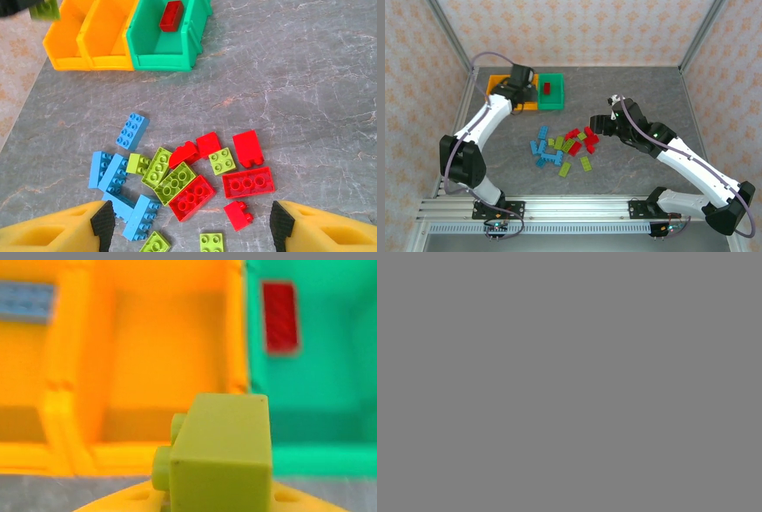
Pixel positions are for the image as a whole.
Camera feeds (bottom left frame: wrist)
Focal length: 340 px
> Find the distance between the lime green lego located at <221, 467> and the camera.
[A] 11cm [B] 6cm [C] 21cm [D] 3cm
[B] 6cm
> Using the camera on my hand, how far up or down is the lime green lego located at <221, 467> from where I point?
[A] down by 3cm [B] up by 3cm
[B] up by 3cm
